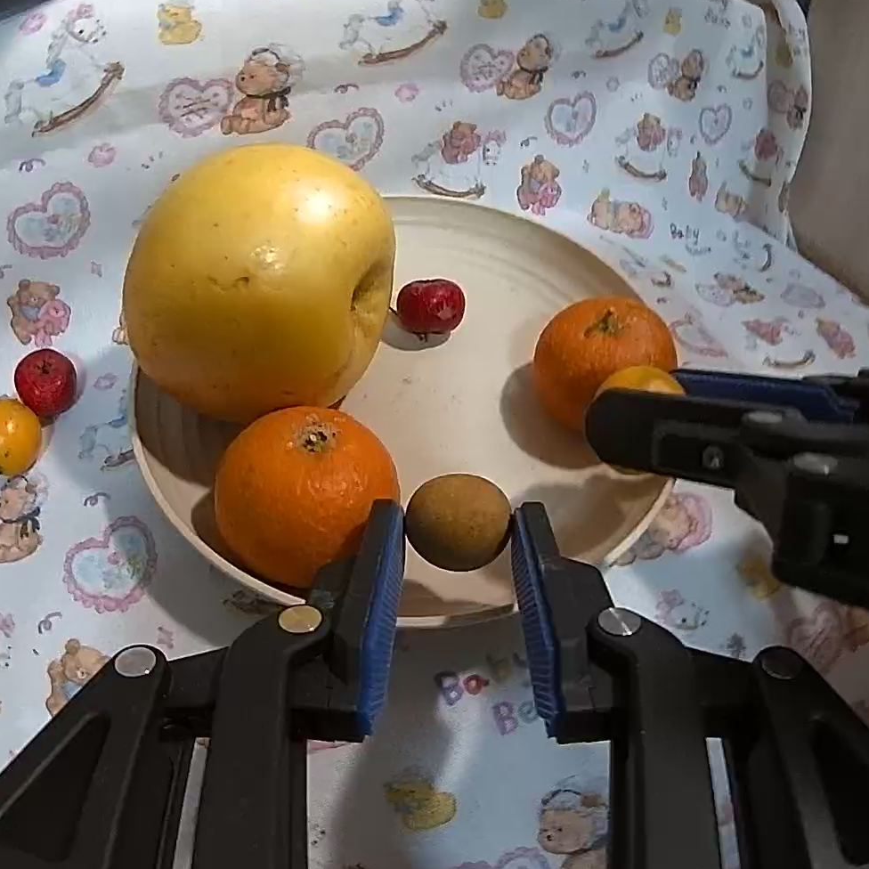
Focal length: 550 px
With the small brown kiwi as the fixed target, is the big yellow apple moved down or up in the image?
Down.
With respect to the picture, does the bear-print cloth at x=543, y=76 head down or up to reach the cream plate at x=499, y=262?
Down.
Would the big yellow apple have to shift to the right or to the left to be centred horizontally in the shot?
Right.
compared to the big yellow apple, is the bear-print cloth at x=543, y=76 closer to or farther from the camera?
Farther.
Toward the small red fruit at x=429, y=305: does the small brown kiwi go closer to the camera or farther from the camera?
Farther.
